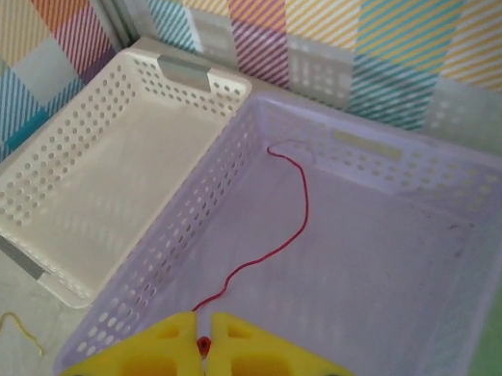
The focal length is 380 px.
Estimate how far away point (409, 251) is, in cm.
36.0
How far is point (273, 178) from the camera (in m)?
0.439
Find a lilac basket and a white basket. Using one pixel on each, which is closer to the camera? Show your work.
Lilac basket: at (383, 288), depth ≈ 34.8 cm
White basket: at (71, 206), depth ≈ 49.3 cm
Depths: 34.8 < 49.3
Closer to the camera: lilac basket
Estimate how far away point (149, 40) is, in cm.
66.2
